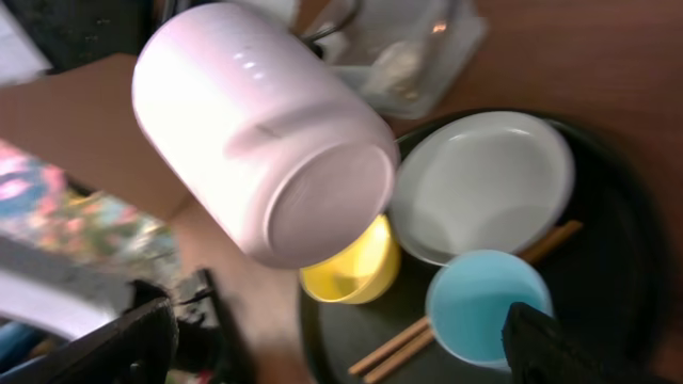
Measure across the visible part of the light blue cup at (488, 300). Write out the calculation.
Real size ≈ 7.7 cm
Opposite edges: (449, 352), (521, 259)
Size in pixels = √((521 - 449)² + (352 - 259)²) = 118 px
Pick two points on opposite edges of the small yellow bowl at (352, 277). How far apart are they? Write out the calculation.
Real size ≈ 10.8 cm
Opposite edges: (316, 299), (396, 244)
Size in pixels = √((396 - 316)² + (299 - 244)²) = 97 px
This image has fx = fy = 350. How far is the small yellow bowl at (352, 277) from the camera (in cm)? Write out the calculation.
Depth = focal length · real size / size in pixels = 350 · 10.8 / 97 = 39.0 cm
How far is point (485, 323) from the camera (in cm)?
25.5
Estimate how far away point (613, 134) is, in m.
0.318
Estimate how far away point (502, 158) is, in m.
0.375
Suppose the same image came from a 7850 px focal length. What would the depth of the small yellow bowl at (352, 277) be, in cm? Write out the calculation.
Depth = focal length · real size / size in pixels = 7850 · 10.8 / 97 = 874.0 cm
